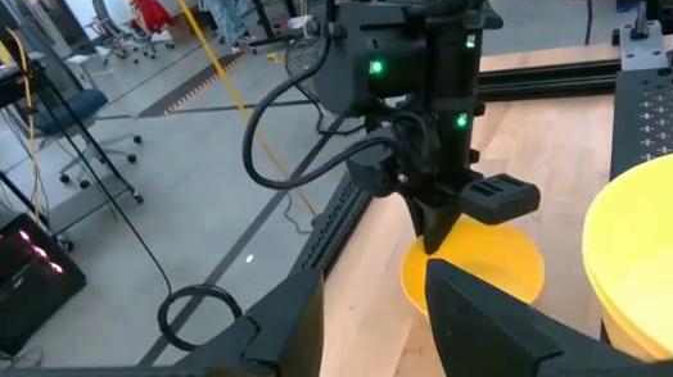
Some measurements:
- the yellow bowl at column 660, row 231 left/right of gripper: right
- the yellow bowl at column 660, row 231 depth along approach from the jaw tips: 0.05 metres
